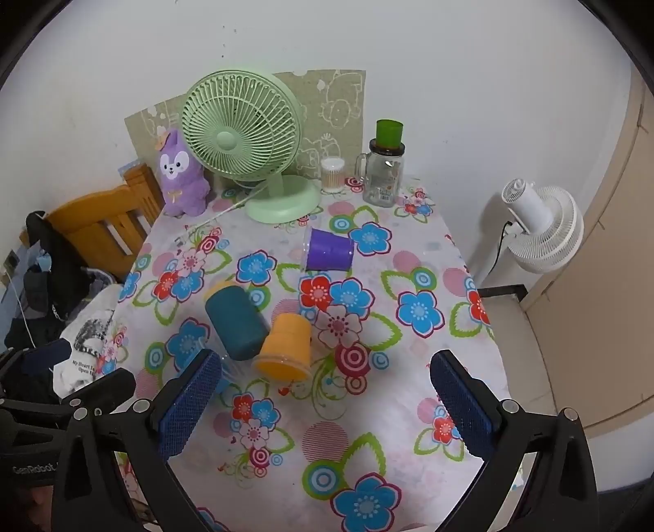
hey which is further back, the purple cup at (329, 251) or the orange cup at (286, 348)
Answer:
I'd go with the purple cup.
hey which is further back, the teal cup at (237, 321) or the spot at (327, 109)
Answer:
I'd go with the spot at (327, 109).
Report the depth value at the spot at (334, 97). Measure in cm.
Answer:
Its depth is about 45.2 cm.
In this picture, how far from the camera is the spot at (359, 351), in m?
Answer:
Maybe 0.344 m.
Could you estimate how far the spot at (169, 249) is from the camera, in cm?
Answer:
Depth: 48.4 cm.
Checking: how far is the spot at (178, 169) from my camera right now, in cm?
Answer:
Its depth is about 46.5 cm.
